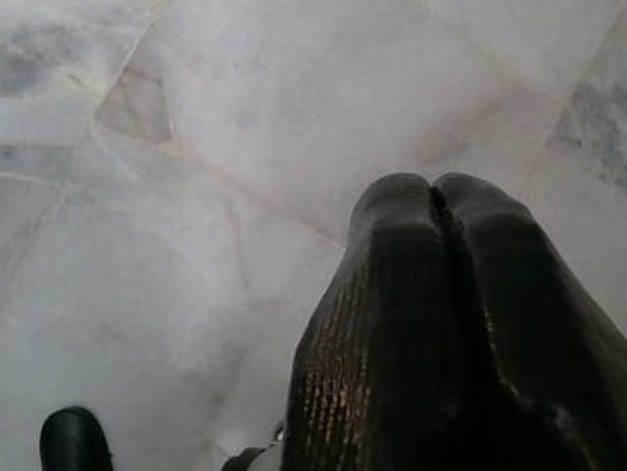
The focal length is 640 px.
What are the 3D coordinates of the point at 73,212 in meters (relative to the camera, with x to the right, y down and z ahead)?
(-0.280, -0.028, 0.748)

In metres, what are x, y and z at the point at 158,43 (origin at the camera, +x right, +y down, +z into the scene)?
(-0.187, -0.232, 0.758)

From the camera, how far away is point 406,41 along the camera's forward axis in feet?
2.37

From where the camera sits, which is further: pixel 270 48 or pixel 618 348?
pixel 270 48

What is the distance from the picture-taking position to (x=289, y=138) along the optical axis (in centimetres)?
72.5

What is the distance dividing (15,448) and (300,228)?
40.1 centimetres

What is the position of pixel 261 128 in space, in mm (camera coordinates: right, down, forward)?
(-60, -124, 730)

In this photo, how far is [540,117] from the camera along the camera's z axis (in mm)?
719

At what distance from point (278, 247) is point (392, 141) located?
0.17 metres

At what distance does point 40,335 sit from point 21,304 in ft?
0.14

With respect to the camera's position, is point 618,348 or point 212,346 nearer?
point 618,348

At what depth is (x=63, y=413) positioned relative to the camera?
711 millimetres

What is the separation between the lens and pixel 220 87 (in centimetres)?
74.2

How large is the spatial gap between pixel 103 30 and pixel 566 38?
0.56 m

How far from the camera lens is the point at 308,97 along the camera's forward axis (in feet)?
2.39

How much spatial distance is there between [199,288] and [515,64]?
446 mm

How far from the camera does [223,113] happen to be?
73.8cm

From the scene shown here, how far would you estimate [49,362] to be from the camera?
733 mm

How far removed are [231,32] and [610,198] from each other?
479 mm

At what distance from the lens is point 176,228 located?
0.73 metres
